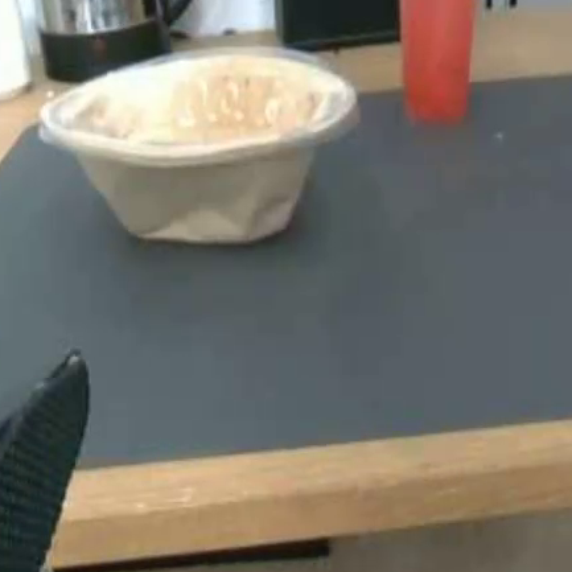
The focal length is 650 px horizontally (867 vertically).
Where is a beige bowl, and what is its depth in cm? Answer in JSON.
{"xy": [219, 119], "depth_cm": 48.4}
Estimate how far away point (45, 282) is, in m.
0.415
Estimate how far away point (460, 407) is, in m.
0.303
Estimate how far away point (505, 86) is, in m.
0.626
